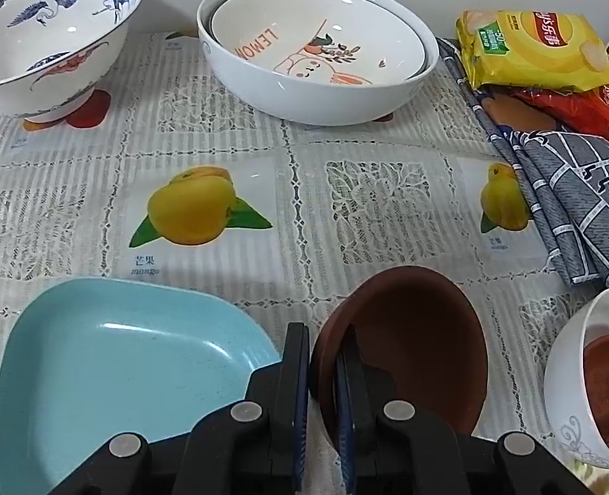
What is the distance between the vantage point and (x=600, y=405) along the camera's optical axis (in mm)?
176

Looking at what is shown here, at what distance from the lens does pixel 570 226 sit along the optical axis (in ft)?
0.840

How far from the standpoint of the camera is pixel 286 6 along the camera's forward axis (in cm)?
32.2

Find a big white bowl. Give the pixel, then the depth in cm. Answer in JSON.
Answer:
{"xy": [260, 87], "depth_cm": 23.8}

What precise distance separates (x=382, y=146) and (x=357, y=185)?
4.5 centimetres

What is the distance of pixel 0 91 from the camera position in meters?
0.181

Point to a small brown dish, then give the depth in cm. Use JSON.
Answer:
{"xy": [413, 352], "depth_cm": 11.9}

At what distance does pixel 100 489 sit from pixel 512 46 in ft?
1.408

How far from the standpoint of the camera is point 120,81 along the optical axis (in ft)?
0.975

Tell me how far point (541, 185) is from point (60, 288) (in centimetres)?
33.7

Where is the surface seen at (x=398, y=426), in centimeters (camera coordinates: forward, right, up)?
(7.0, 1.8, -3.6)

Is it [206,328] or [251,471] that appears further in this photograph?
[206,328]

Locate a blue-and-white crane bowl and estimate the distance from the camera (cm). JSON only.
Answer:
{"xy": [46, 41], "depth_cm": 27.2}

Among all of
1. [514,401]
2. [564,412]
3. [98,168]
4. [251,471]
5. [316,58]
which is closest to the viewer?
[251,471]

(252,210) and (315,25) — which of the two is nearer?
(252,210)

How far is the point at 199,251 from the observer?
0.751ft

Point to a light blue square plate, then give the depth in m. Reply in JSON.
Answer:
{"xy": [113, 398], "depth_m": 0.168}

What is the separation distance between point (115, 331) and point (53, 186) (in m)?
0.130

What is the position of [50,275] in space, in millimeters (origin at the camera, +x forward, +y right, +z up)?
(202, -155, -18)

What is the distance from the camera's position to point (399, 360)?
118 mm

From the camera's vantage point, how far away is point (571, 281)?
0.248m

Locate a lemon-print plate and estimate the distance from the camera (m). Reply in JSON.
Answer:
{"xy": [324, 47], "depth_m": 0.336}
